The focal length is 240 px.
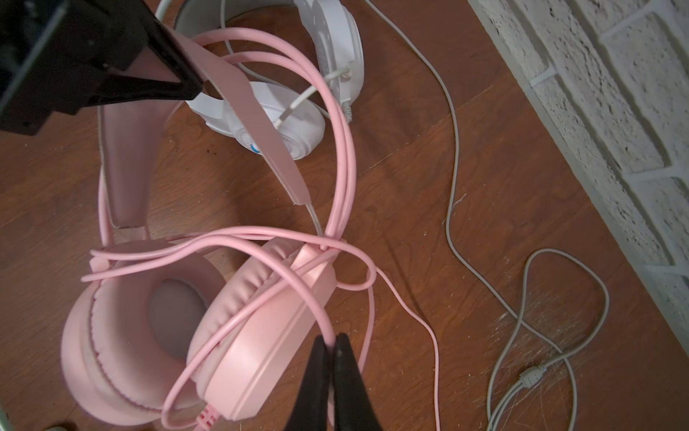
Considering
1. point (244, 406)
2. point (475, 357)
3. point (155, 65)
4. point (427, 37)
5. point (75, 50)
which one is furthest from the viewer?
point (427, 37)

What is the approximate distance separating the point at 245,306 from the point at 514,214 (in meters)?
0.359

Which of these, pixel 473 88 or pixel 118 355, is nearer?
pixel 118 355

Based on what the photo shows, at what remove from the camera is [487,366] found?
0.995ft

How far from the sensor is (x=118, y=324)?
0.415 ft

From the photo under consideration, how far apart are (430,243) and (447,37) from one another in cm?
26.8

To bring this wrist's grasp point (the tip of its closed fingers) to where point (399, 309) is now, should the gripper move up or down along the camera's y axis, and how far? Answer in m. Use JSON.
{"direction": "down", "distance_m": 0.063}

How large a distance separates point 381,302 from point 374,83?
10.33 inches

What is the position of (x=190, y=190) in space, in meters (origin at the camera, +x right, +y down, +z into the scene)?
(-0.161, -0.021, 0.280)

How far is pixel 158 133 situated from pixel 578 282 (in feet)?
1.680

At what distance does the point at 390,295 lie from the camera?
0.297 meters

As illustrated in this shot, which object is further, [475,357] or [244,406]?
[475,357]

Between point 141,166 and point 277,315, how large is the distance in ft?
0.484

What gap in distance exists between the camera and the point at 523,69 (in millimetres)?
364

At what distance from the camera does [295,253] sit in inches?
5.37

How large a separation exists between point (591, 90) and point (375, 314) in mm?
389

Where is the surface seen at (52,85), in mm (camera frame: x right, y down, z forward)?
(-110, -46, 95)

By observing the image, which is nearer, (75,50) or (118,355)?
(75,50)

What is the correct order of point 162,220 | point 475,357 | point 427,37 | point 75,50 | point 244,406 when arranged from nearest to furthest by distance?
1. point 75,50
2. point 244,406
3. point 162,220
4. point 475,357
5. point 427,37

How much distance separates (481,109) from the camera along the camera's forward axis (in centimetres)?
33.3

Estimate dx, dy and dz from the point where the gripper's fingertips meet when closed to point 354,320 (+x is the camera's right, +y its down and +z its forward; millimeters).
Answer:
(30, 73, 195)

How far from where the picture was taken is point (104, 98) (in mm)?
140

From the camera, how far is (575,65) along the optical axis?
31.4 centimetres

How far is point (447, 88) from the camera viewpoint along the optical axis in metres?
0.329

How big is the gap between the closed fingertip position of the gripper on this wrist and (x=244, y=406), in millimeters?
60

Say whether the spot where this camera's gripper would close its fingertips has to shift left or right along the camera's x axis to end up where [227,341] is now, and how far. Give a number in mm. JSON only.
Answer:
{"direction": "left", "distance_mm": 48}

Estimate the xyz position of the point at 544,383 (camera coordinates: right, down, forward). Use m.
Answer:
(0.277, 0.209, 0.310)
